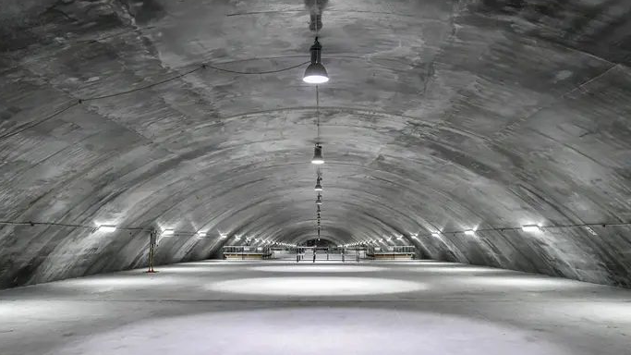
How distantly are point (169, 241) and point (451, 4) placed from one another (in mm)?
23849

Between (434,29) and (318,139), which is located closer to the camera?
(434,29)

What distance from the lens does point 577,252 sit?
57.5 ft

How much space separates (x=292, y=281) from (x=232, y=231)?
1779 cm

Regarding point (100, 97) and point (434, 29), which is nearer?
point (434, 29)

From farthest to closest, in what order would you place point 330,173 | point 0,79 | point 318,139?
1. point 330,173
2. point 318,139
3. point 0,79

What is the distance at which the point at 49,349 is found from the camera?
25.3ft

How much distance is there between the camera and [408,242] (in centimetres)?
4047

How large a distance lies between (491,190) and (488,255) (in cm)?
1031

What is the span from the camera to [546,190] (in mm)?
14678

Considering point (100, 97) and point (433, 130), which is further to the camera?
point (433, 130)

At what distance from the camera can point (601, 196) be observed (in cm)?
1259

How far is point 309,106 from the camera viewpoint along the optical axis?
12.5m

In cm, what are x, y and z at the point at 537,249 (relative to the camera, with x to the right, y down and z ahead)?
(788, 254, 2047)

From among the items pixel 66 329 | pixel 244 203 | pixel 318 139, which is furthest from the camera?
pixel 244 203

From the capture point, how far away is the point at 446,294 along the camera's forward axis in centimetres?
1491

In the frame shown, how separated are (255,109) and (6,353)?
6739 millimetres

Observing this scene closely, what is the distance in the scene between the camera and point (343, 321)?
10.3 meters

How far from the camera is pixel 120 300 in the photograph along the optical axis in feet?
44.3

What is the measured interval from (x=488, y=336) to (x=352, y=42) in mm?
4865

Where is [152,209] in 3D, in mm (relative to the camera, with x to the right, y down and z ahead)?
(-5966, 1169, 21166)

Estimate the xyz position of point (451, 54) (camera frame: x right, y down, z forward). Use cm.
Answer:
(204, -185, 864)

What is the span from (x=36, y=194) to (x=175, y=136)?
3.39 metres
